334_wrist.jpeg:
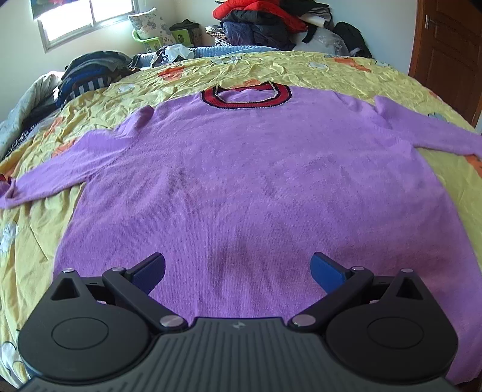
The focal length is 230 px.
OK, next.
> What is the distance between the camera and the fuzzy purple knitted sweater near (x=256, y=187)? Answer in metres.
0.23 m
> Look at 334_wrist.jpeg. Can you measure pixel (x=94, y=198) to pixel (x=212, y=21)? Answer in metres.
2.67 m
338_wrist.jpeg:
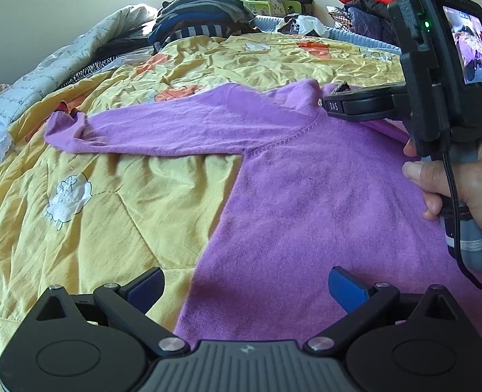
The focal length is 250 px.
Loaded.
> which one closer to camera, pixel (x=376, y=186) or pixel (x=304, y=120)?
pixel (x=376, y=186)
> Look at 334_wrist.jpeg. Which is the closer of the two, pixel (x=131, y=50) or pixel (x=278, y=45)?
pixel (x=278, y=45)
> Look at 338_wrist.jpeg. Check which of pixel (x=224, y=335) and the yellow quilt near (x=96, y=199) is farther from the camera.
the yellow quilt near (x=96, y=199)
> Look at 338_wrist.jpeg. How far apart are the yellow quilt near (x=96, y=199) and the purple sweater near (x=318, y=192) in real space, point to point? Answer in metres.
0.20 m
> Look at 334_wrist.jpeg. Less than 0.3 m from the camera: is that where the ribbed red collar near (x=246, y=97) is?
no
